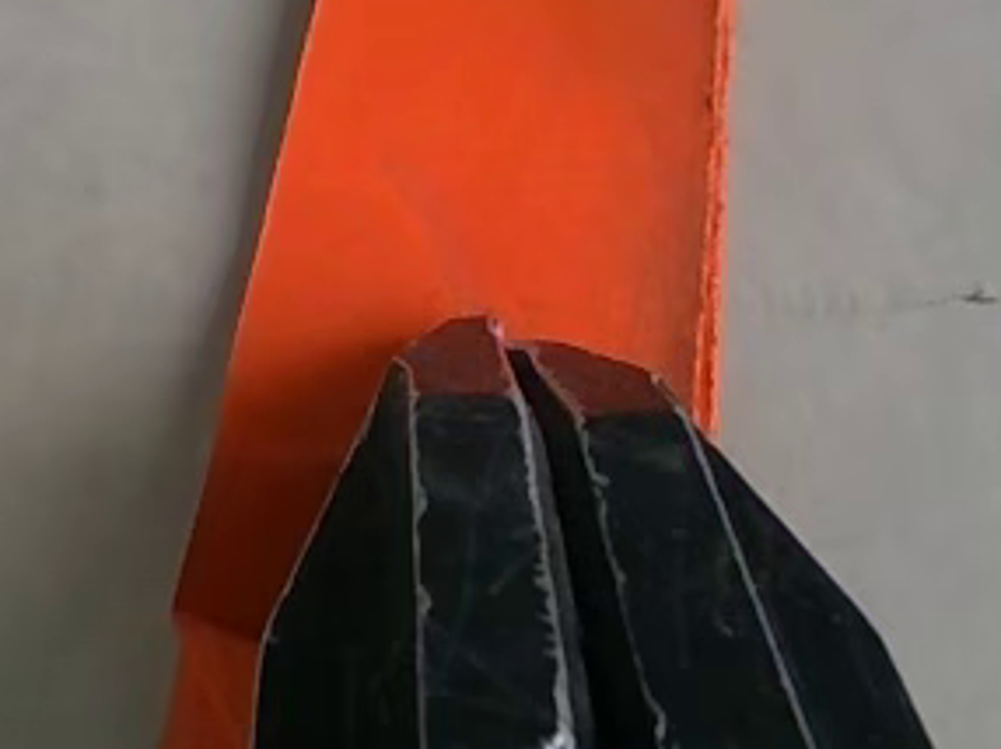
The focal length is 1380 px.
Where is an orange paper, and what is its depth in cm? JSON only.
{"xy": [502, 148], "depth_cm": 11.5}
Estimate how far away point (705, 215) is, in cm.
11.4
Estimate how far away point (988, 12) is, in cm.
12.5
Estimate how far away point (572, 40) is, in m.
0.120
